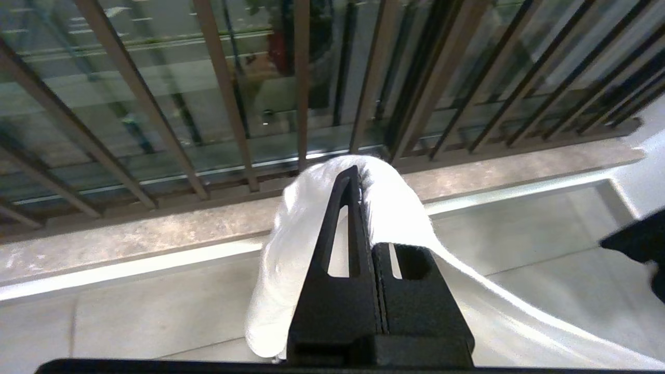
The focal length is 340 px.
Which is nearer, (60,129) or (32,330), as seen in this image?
(60,129)

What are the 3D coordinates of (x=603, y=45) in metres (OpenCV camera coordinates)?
(0.569, -0.305, 0.703)

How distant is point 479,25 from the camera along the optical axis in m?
0.601

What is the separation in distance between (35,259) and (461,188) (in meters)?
1.191

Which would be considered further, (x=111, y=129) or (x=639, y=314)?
(x=639, y=314)

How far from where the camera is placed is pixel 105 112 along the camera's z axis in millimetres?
604

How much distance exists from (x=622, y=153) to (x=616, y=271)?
463mm

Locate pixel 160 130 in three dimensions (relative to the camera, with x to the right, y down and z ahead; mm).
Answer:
(-329, -118, 647)

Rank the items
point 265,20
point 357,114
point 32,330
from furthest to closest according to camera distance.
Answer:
point 32,330, point 357,114, point 265,20

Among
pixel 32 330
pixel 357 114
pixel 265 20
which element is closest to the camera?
pixel 265 20

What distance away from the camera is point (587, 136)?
1.109 metres

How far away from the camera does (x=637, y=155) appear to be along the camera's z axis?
1.178 m

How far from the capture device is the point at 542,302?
120.7 centimetres

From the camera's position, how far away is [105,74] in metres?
0.534

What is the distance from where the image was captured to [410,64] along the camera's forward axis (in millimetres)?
676

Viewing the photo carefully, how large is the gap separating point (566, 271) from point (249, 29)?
1.360 meters

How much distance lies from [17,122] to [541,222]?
5.080 ft

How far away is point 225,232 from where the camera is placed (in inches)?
36.86

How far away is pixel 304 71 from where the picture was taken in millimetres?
620

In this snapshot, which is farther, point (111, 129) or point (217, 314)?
point (217, 314)

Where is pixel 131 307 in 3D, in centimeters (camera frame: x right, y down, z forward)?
(-64.8, 37.5, 108.4)

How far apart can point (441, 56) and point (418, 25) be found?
0.231 ft

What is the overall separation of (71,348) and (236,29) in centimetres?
109.3
